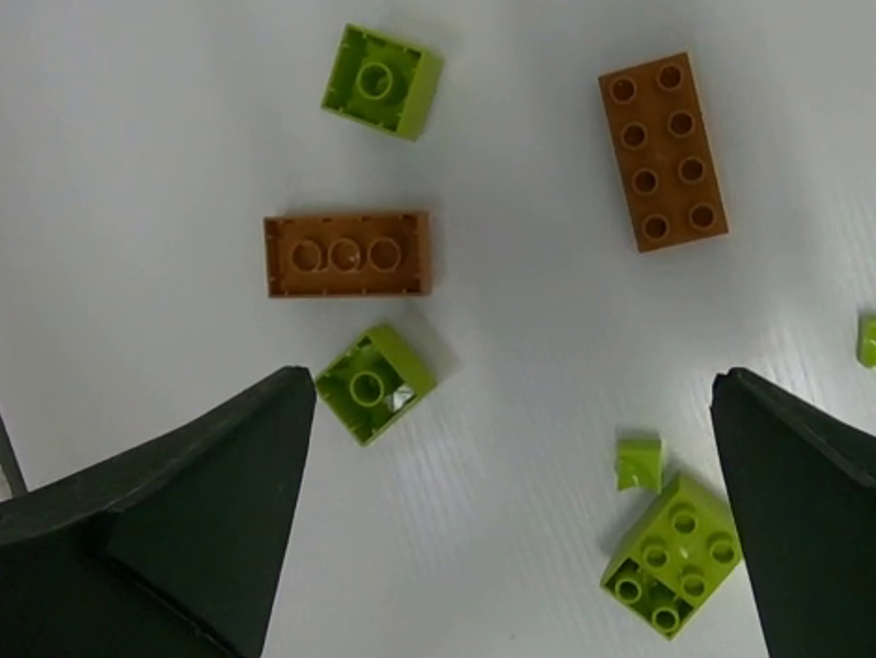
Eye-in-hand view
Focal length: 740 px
<question>Sorting the tiny yellow-green lego seen at (642, 455) and the orange-brown lego seen at (649, 99) by pixel row counted from the top, largest first, which ends up first in the list: the tiny yellow-green lego seen at (642, 455) or the orange-brown lego seen at (649, 99)?</question>
<answer>The tiny yellow-green lego.</answer>
<question>Which side of the tiny yellow-green lego seen at (642, 455) would you tap to send it toward the middle of the picture, left or right?</question>
<answer>Right.</answer>
<question>Would the orange-brown lego seen at (649, 99) have to move leftward in the picture to reach its centre?</question>
<answer>Yes.</answer>
